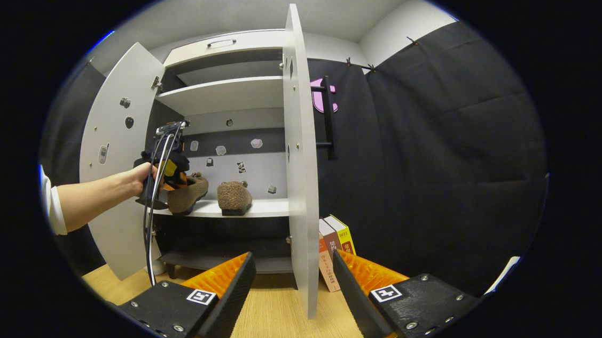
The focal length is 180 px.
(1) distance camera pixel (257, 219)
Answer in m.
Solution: about 0.675 m
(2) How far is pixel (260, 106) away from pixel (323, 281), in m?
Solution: about 0.854 m
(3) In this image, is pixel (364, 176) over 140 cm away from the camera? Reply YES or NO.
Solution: NO
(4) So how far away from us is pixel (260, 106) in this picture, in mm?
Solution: about 701 mm
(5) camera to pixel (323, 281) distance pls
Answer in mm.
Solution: about 492 mm
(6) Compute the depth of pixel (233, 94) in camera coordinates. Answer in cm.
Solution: about 53.7 cm
